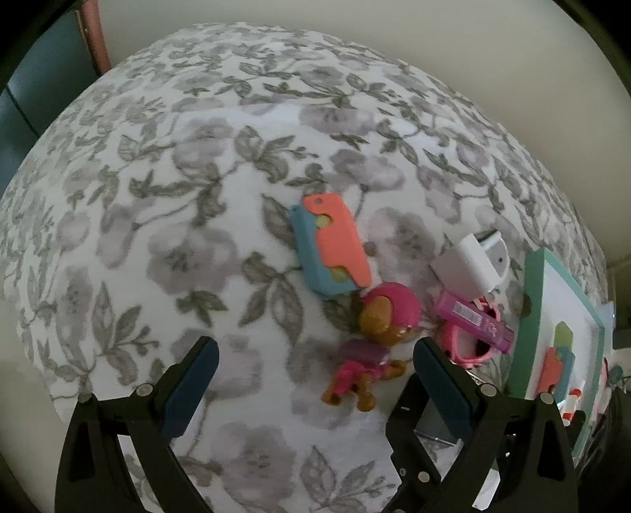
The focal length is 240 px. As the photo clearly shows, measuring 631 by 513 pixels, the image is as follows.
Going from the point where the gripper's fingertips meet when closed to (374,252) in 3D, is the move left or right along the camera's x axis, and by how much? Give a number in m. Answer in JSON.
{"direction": "right", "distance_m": 0.045}

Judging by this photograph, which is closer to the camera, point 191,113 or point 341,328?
point 341,328

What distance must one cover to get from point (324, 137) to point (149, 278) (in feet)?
0.640

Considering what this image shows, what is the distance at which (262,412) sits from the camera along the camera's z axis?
0.447 feet

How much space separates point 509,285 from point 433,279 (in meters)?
0.105

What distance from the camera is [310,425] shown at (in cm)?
13.7

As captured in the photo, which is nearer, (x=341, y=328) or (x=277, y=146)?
(x=341, y=328)

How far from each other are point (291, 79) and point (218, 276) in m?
0.259

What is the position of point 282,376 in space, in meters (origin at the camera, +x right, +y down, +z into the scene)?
(-0.021, 0.067, 0.145)

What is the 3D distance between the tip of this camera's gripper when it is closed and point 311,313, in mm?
29

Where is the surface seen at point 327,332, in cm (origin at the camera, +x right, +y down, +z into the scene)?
(0.9, 4.0, 15.7)

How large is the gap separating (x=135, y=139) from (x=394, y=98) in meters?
0.320

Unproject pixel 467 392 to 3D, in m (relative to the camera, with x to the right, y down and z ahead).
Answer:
(0.053, 0.042, 0.064)

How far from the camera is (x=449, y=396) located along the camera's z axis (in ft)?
0.236

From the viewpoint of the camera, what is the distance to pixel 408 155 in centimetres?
21.3

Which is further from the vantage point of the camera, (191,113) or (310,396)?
(191,113)

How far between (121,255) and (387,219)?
0.221 metres

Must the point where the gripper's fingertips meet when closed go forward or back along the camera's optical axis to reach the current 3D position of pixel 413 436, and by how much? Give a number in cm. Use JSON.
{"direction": "back", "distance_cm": 2.4}

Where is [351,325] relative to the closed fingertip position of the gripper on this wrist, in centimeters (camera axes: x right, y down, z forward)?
(2.5, 0.2, 2.9)

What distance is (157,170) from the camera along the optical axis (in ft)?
0.577

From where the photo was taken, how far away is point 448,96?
0.904ft

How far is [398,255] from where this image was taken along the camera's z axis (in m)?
0.179

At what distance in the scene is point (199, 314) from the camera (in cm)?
14.9

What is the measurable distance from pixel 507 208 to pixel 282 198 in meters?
0.259

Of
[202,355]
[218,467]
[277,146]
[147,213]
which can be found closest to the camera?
[202,355]

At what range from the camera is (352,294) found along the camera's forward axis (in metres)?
0.166

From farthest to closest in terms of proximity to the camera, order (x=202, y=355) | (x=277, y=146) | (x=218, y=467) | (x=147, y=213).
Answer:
(x=277, y=146)
(x=147, y=213)
(x=218, y=467)
(x=202, y=355)
